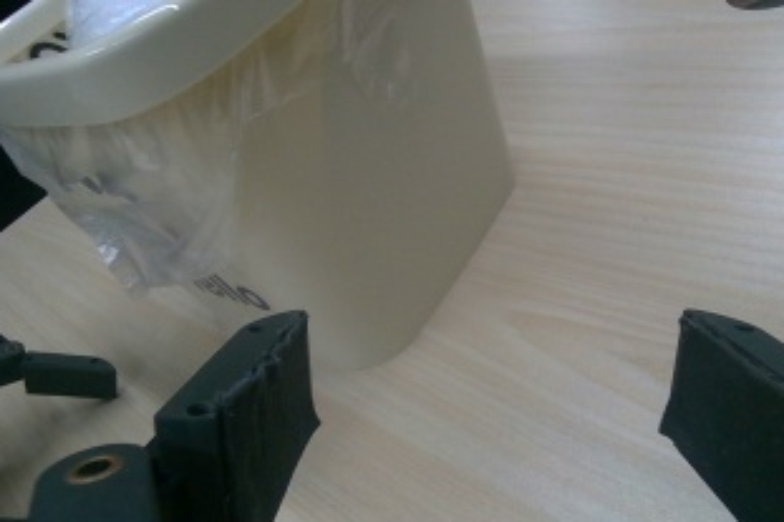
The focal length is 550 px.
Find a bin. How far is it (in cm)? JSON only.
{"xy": [260, 137], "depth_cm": 15.6}
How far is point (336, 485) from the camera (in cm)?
20.6
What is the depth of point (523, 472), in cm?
18.3
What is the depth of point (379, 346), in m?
0.228
